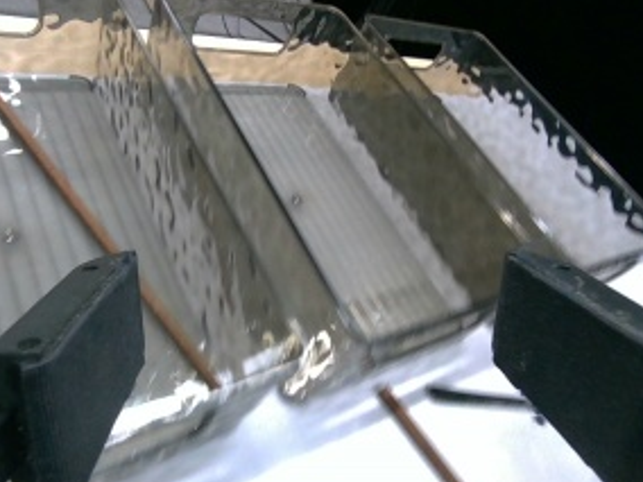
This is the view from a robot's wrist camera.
Can you tell how far the bin seen at 26,243 is from the camera? [centimeters] Digits only.
23.3

From where this photo was taken, how far away is the point at 392,261? [centimeters] Digits only.
35.1

In this picture, how far from the camera is the point at 118,41? [centimeters] Digits only.
27.8

